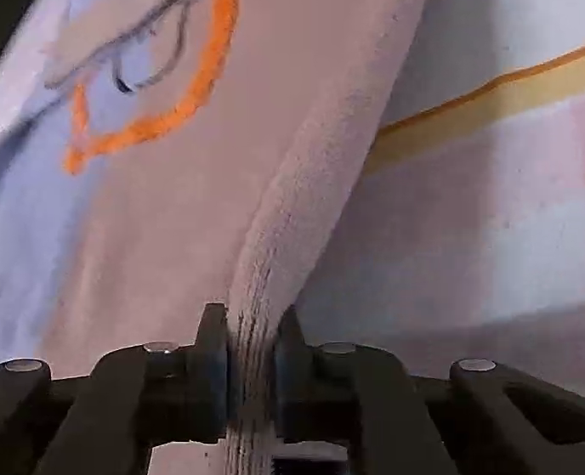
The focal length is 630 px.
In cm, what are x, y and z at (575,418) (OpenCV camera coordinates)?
(3.7, 2.4, 7.5)

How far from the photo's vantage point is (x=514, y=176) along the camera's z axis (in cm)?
16.0

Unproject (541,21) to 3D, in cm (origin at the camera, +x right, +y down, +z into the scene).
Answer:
(7.6, -6.3, 17.4)

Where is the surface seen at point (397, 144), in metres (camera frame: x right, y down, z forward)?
(0.033, -0.029, 0.195)

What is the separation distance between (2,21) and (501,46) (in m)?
0.790

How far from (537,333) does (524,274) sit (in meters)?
0.016

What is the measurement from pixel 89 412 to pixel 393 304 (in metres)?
0.108

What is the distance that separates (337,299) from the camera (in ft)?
0.604

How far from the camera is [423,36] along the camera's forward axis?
208mm

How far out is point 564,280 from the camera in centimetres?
13.8

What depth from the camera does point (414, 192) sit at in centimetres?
18.2

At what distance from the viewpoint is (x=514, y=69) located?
0.175m

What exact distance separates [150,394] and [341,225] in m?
0.116

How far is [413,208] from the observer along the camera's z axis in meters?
0.180

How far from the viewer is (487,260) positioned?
155 millimetres

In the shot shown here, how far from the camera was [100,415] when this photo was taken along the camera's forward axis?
2.94 inches
